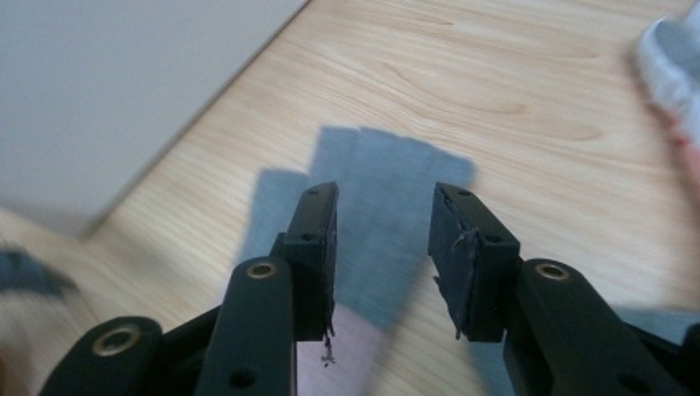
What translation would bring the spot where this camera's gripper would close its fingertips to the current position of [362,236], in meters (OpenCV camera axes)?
(-0.002, 0.014, 0.072)

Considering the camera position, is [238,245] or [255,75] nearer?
[238,245]

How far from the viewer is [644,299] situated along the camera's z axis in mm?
159

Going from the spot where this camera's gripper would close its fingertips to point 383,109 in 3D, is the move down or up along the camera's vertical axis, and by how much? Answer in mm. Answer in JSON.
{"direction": "up", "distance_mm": 64}

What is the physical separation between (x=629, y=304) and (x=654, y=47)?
14.7 cm

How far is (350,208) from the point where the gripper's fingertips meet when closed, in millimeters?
81

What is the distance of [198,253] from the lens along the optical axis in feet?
0.665

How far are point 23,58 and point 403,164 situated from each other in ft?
0.612

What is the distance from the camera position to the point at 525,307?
6.5 cm

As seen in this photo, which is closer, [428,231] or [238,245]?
[428,231]

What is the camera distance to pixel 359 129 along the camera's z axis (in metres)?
0.227

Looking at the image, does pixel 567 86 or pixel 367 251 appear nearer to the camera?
pixel 367 251

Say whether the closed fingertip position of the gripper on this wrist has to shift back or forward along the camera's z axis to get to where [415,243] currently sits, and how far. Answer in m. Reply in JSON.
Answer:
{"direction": "forward", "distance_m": 0.066}

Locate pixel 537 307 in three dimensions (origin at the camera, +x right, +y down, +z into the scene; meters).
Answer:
(0.032, 0.019, 0.062)

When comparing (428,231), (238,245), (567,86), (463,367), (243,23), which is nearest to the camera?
(463,367)

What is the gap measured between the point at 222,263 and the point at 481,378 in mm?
141

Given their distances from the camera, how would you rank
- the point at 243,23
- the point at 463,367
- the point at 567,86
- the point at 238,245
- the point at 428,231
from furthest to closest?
the point at 243,23 > the point at 567,86 > the point at 238,245 > the point at 428,231 > the point at 463,367

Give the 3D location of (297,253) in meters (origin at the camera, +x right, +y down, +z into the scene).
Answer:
(-0.011, 0.012, 0.075)

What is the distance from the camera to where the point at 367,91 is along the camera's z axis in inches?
9.67

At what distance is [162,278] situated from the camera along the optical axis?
198 millimetres

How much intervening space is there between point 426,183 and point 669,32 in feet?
0.541

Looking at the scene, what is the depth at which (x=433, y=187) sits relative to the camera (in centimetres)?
19.1

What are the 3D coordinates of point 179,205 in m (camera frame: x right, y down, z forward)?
(-0.105, 0.005, 0.221)

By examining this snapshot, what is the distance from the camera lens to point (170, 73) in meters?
0.225

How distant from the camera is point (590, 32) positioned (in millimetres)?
243

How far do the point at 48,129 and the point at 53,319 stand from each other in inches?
4.04

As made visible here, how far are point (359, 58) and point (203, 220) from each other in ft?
0.515
